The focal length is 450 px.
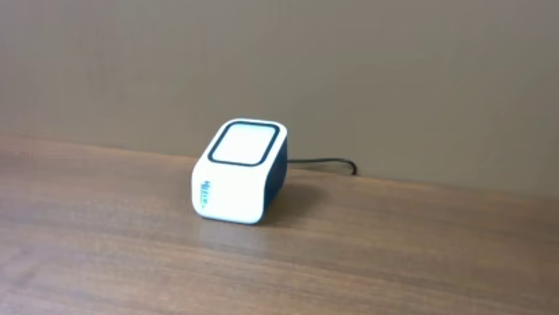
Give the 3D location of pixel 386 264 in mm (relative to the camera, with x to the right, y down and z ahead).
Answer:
(107, 107, 429)

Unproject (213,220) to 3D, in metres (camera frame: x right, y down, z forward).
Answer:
(-0.075, 0.074, 0.527)

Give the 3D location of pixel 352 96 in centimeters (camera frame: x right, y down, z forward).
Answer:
(9.9, -8.1, 59.8)

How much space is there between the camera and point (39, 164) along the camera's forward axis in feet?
2.306

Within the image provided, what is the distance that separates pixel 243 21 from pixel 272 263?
1.099 ft

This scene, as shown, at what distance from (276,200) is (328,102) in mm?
153

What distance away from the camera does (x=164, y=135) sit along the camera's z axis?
2.374ft

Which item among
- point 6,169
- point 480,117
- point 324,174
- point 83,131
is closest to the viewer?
point 480,117

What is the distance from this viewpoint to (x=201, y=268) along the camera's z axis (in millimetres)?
440

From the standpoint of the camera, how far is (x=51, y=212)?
561 mm

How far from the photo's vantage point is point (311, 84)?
2.008 ft

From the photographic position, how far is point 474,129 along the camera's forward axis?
0.557 metres

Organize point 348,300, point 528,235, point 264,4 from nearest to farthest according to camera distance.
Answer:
point 348,300, point 528,235, point 264,4

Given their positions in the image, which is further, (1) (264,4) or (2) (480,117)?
(1) (264,4)

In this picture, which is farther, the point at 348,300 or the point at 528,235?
the point at 528,235

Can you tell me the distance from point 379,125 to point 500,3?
0.681ft

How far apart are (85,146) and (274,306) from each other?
514 millimetres

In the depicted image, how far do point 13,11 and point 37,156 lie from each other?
219 millimetres

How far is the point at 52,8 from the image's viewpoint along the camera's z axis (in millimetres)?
707

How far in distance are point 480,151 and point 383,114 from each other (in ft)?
0.448

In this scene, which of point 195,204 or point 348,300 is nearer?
point 348,300

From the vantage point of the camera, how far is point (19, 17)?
73.2 cm

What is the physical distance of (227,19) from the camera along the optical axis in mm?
620
